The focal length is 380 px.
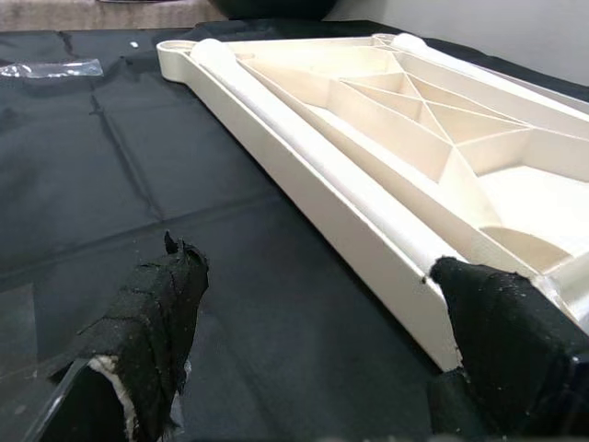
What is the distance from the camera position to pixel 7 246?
210 millimetres

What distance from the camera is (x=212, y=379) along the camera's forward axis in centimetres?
15.7

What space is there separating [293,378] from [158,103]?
12.79 inches

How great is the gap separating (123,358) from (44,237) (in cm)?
19.8

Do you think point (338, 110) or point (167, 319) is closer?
point (167, 319)

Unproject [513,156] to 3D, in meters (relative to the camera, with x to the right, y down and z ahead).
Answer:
(0.172, -0.053, 0.302)

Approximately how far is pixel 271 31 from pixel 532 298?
2.438ft

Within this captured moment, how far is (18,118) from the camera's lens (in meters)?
0.334

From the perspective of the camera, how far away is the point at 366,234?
0.175 m

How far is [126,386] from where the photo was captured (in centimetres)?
6.2

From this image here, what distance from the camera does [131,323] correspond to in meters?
0.065

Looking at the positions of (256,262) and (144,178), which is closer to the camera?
(256,262)

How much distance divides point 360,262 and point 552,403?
0.419ft

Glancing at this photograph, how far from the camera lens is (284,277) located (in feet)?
0.681

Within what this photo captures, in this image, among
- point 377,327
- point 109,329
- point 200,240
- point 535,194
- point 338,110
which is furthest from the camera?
point 338,110

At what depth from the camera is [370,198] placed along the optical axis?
181mm

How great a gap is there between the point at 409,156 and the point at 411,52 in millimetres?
243

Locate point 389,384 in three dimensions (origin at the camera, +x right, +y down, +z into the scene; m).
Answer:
(0.039, 0.070, 0.163)

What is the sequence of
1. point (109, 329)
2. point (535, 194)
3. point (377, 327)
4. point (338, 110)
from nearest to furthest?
point (109, 329)
point (377, 327)
point (535, 194)
point (338, 110)

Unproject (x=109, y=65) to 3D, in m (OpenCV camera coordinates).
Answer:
(-0.237, -0.196, 0.469)

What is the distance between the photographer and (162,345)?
0.072 m

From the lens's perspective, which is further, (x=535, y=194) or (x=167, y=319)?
(x=535, y=194)

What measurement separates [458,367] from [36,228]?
23.7 centimetres
